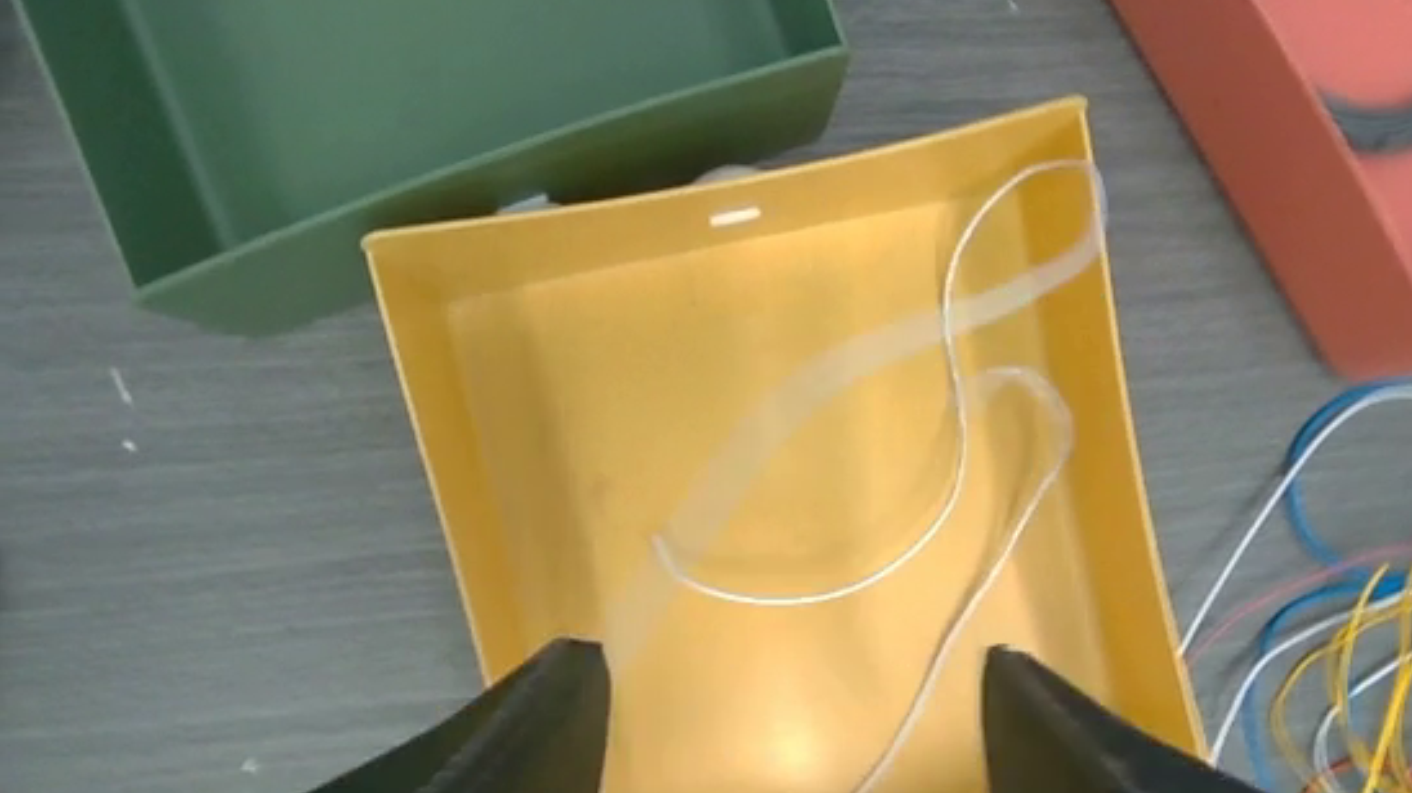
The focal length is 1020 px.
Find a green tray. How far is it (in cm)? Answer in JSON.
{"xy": [282, 91], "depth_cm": 29.4}
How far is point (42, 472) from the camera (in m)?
0.29
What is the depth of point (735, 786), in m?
0.32
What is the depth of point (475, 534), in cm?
27.3
